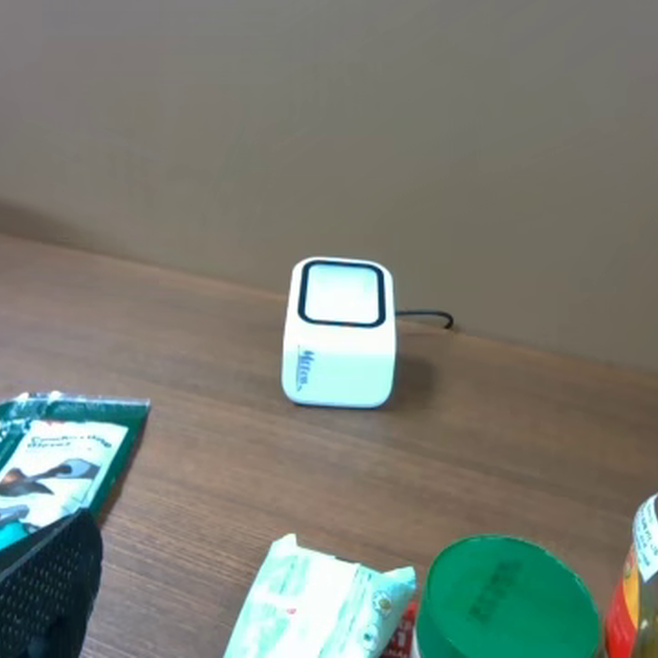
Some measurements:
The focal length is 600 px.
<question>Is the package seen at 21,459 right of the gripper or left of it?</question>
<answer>Left</answer>
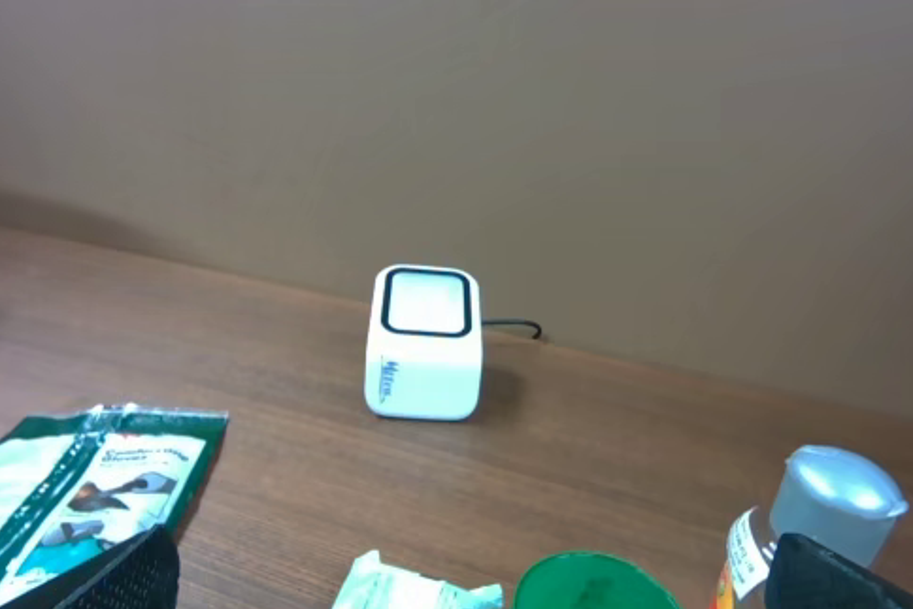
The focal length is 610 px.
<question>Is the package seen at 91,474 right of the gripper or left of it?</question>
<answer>Left</answer>
